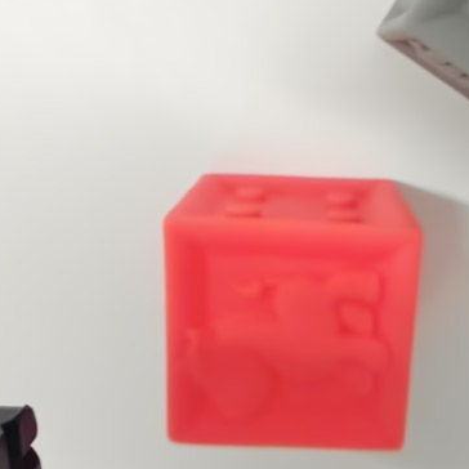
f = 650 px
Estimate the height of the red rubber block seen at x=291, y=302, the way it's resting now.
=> Its top is 53 mm up.
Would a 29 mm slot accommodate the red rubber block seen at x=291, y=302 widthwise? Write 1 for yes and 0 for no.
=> 0
